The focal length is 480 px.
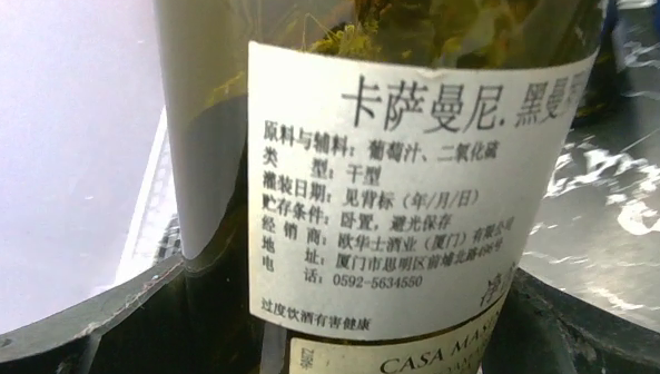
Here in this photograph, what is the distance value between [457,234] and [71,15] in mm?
576

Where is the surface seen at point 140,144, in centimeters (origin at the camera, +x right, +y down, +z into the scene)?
(-23.4, -5.3, 60.5)

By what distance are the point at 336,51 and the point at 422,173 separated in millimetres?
19

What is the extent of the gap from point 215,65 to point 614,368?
0.07 m

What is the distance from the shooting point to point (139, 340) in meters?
0.10

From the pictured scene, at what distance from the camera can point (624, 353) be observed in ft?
0.22

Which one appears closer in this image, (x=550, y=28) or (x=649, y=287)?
(x=550, y=28)

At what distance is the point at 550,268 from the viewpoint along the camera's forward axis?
34.1 cm

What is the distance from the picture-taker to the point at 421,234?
0.07m

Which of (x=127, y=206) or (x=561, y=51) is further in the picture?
(x=127, y=206)

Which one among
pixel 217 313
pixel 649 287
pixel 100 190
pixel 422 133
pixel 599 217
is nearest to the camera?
pixel 422 133

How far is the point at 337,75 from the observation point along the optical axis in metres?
0.06

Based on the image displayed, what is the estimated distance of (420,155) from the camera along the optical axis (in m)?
0.06

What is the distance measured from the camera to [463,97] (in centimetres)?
6.1

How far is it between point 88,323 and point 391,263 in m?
0.06

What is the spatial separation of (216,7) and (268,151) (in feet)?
0.07

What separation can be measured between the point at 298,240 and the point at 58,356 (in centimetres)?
3.9

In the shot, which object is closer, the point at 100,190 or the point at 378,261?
the point at 378,261

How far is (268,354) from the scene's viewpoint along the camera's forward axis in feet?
0.28

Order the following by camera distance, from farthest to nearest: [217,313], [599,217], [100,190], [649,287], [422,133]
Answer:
[100,190] > [599,217] > [649,287] > [217,313] > [422,133]

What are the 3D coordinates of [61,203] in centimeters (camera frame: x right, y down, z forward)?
(-30.3, 1.9, 55.2)

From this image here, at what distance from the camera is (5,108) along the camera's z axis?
498 mm

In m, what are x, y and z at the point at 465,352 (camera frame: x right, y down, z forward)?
(0.026, 0.032, 0.090)
